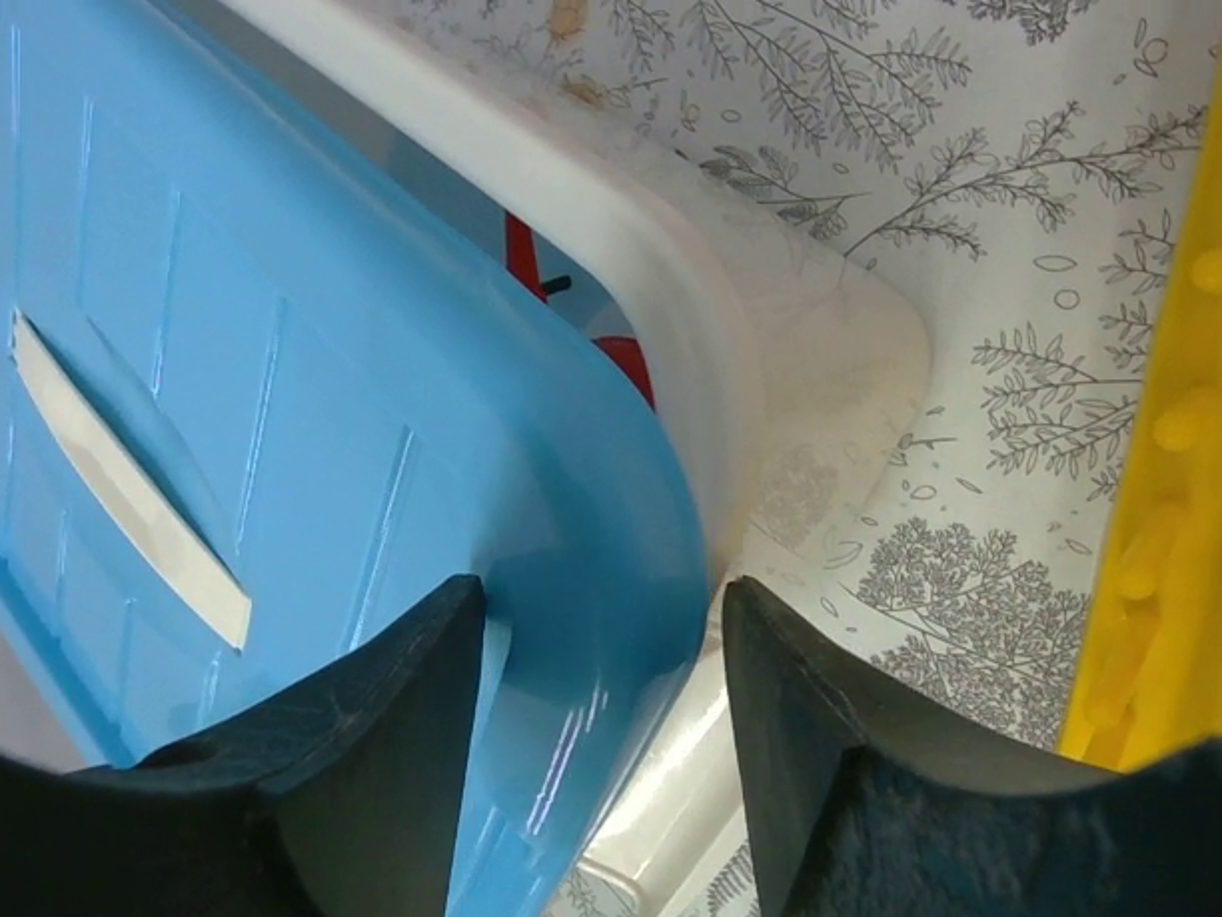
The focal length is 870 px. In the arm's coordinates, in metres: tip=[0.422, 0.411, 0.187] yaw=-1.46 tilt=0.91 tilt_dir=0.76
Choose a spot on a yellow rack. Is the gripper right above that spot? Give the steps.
Yellow rack: at (1219, 610)
Where the gripper would land: (602, 595)
Error right in the picture: about 0.082 m
Error up in the picture: about -0.029 m
Picture right, in the arm's axes = (cos(yaw), sin(yaw)) = (cos(-1.46), sin(-1.46)) = (0.111, -0.994)
Picture up, in the arm's axes = (-sin(yaw), cos(yaw)) = (0.994, 0.111)
Move = error right * picture right + error up * picture up = 0.082 * (0.111, -0.994) + (-0.029) * (0.994, 0.111) = (-0.020, -0.085) m
Goal = tip + move = (0.422, 0.411) + (-0.020, -0.085) = (0.402, 0.326) m
Distance to move = sqrt((-0.020)^2 + (-0.085)^2) = 0.087 m
Lined up (within 0.02 m)? 0.087 >= 0.02, so no
